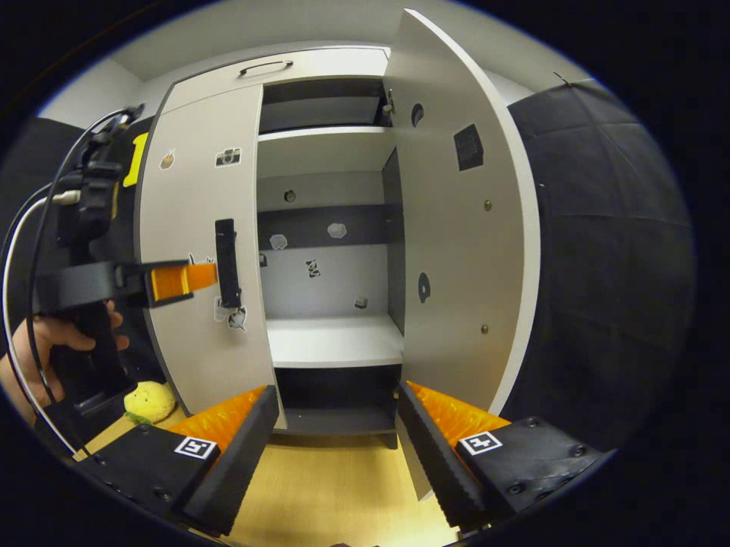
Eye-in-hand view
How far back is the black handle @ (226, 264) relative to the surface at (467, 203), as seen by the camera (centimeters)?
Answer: The depth offset of the black handle @ (226, 264) relative to the surface at (467, 203) is 10.7cm.
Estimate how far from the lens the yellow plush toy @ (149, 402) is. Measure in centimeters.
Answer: The yellow plush toy @ (149, 402) is at a depth of 35.7cm.
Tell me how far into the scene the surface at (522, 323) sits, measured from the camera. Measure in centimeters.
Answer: The photo places the surface at (522, 323) at a depth of 12.1cm.
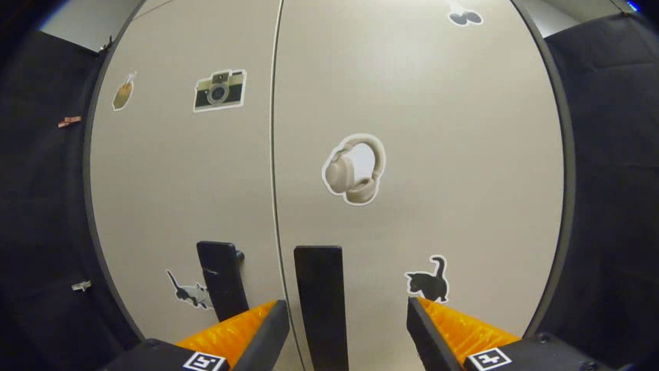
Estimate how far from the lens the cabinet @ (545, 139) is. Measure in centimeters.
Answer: The cabinet @ (545, 139) is at a depth of 15.1cm.
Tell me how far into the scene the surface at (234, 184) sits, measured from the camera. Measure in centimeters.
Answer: The photo places the surface at (234, 184) at a depth of 18.0cm.
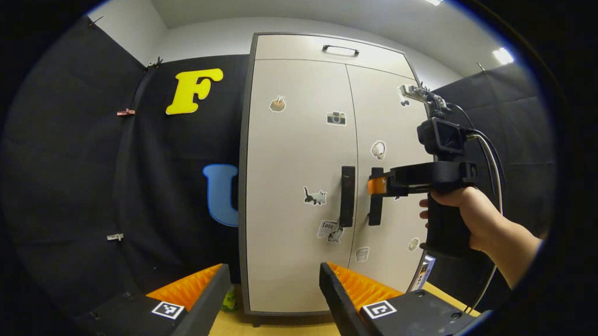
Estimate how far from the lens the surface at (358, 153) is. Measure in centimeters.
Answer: The surface at (358, 153) is at a depth of 43.3cm.
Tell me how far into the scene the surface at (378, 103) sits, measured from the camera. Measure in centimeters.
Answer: The photo places the surface at (378, 103) at a depth of 45.2cm.
